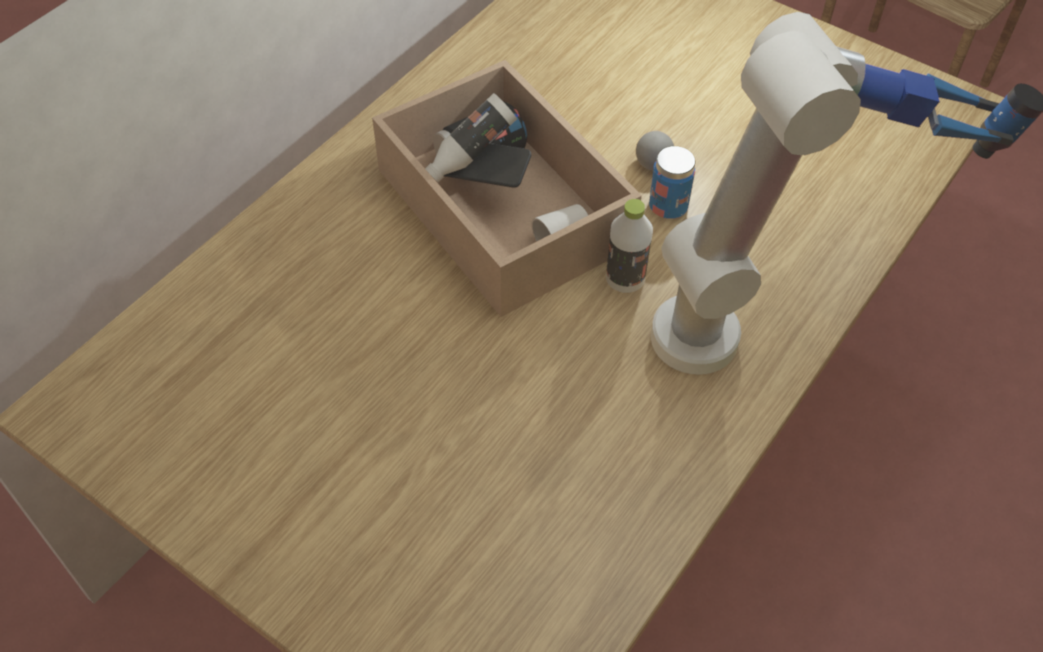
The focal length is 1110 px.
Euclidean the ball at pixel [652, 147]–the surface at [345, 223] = 52 cm.
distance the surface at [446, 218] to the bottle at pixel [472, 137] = 13 cm.
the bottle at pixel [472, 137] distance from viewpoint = 174 cm.
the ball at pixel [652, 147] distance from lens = 186 cm.
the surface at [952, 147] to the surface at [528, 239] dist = 78 cm.
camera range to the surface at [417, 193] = 179 cm.
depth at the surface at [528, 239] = 181 cm.
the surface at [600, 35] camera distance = 213 cm.
